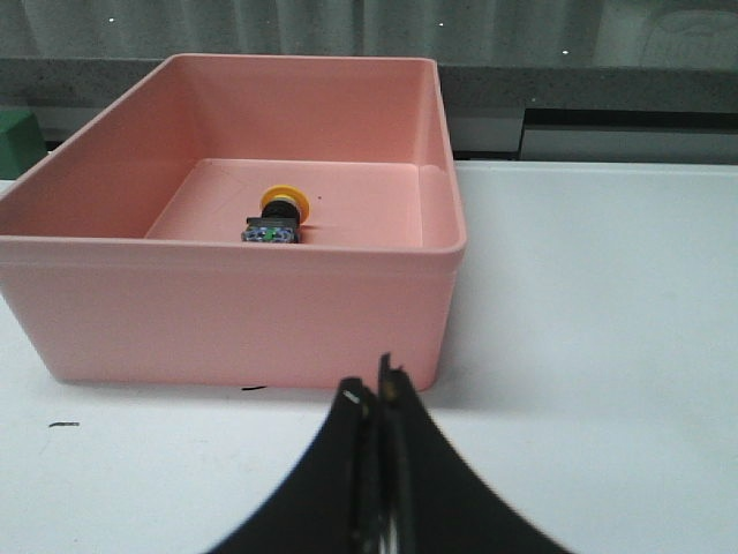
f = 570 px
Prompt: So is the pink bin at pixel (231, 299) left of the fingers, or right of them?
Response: Left.

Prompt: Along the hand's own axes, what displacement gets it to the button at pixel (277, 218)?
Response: 6.9 centimeters left, then 4.3 centimeters down, then 29.8 centimeters forward.

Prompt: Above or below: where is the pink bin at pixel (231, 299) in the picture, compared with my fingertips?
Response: Above.

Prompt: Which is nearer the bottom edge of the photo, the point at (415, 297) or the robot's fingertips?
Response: The robot's fingertips.

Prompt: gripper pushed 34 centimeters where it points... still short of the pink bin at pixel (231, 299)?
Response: No.

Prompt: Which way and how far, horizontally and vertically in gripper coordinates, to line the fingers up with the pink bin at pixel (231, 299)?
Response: 7.1 centimeters left, then 4.5 centimeters down.

